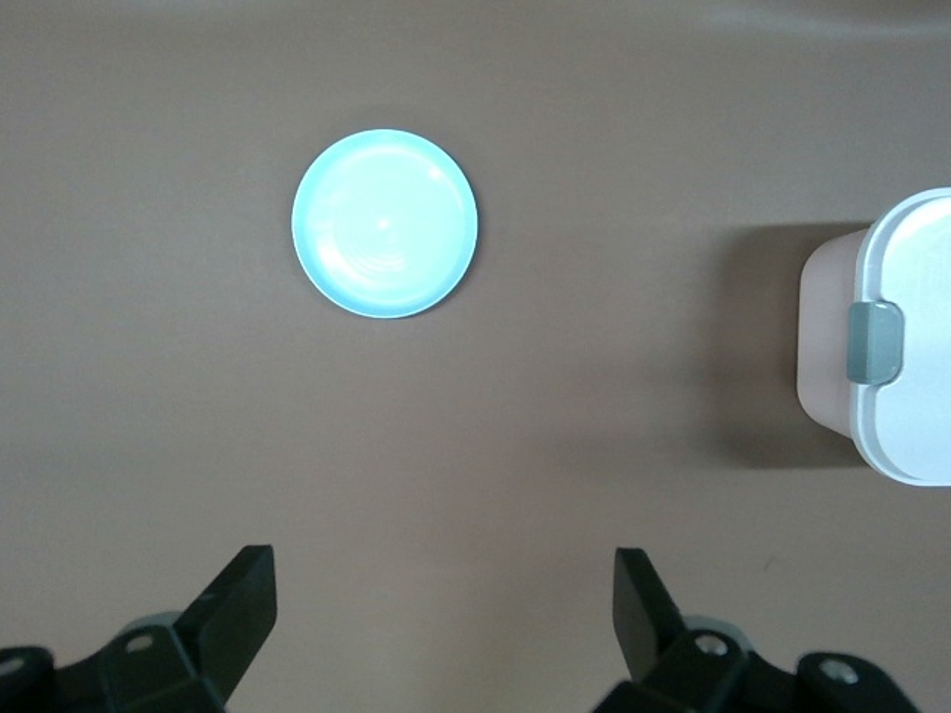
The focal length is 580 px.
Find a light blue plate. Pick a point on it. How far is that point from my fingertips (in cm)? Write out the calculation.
Where the fingertips would meet: pixel (444, 580), depth ≈ 16.4 cm
Light blue plate: pixel (384, 219), depth ≈ 58.7 cm
Ahead = object depth − fingertip depth = 58.7 − 16.4 = 42.3 cm
Right of the fingertips ≈ -8.8 cm
Down from the fingertips ≈ -20.9 cm
Straight-line distance = √(ahead² + right² + down²) = √(42.3² + (-8.8)² + (-20.9)²) = 48.0 cm
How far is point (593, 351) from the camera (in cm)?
60.4
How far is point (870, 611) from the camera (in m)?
0.633
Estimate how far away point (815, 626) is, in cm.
63.5
